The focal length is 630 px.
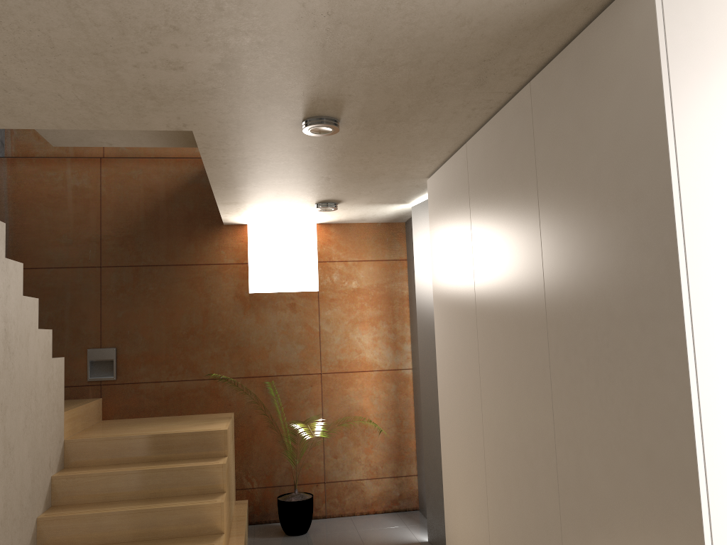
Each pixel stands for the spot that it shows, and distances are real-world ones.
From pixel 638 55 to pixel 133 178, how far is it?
449 cm

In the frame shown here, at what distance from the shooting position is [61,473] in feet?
12.9

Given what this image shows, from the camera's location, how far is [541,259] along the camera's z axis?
8.04 feet

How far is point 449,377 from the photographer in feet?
12.1

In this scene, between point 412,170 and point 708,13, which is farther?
point 412,170

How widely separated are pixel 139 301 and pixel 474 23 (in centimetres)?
405

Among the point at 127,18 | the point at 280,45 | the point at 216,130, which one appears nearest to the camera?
the point at 127,18

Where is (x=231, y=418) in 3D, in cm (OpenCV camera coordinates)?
(-103, 114, 493)

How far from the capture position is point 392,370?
5.54 metres

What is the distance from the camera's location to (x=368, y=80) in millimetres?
2473

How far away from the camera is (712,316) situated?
1646mm

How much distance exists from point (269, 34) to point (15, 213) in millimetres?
4035

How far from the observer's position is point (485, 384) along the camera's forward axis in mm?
3107

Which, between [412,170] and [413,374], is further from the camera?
[413,374]

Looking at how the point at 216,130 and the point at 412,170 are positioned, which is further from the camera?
the point at 412,170

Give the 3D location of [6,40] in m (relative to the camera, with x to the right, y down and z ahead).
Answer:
(-1.15, -0.75, 2.03)

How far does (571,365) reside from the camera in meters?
2.23

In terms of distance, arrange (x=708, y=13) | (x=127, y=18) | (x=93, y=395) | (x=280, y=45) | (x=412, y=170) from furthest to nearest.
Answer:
1. (x=93, y=395)
2. (x=412, y=170)
3. (x=280, y=45)
4. (x=127, y=18)
5. (x=708, y=13)

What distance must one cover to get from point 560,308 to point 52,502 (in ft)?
10.9

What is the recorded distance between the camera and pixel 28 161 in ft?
17.2

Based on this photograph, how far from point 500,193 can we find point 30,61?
1.93 metres

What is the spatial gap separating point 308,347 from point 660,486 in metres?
3.92

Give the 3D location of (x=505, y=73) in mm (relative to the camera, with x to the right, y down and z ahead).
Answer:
(557, -779, 2461)
